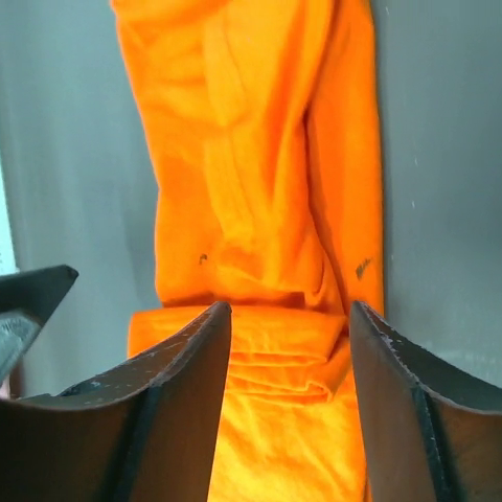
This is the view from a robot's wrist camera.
Q: Side offset from my fingertips to the orange cloth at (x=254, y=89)? Answer in cm. Round it. Positive means right.
A: -2
Q: Still short of the orange cloth after the jaws advance 27 centimeters straight ahead? Answer yes or no.
A: No.
